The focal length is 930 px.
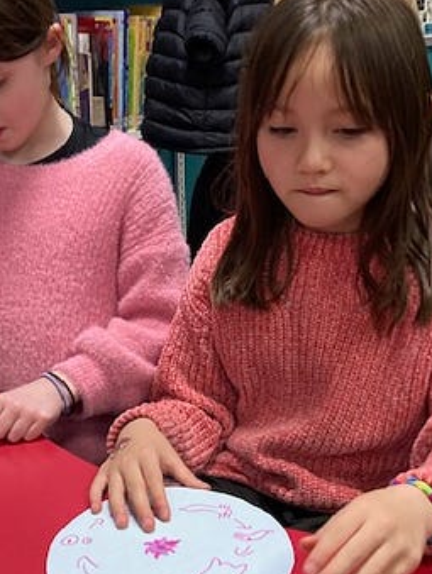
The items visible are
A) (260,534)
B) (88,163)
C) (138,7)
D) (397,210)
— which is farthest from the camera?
(138,7)

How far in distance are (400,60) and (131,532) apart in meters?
0.46

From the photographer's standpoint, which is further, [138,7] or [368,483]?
[138,7]

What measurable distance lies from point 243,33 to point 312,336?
1280mm

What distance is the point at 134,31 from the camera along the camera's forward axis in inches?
98.0

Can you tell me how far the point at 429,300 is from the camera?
0.84 m

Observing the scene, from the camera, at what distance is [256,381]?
37.8 inches

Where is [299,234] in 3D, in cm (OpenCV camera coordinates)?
(8, -5, 93)

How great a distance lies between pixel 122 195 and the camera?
1.12 meters

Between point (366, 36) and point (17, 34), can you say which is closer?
point (366, 36)

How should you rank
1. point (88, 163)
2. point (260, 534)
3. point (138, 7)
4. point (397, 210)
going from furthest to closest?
point (138, 7), point (88, 163), point (397, 210), point (260, 534)

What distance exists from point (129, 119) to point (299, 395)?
168 cm

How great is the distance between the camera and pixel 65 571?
26.5 inches

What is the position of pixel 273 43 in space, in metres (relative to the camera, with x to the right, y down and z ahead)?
(0.05, -0.21, 0.82)

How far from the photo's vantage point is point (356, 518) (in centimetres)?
64

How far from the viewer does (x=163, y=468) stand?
840 mm

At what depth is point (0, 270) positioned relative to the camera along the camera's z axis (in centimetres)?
110

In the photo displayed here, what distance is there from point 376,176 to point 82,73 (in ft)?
5.42

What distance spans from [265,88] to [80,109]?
1.61 meters

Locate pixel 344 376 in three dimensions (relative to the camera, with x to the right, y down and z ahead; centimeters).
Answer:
(13, 9, 90)

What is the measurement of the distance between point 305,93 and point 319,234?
0.16 m

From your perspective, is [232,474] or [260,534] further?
[232,474]

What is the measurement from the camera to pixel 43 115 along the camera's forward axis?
113 centimetres
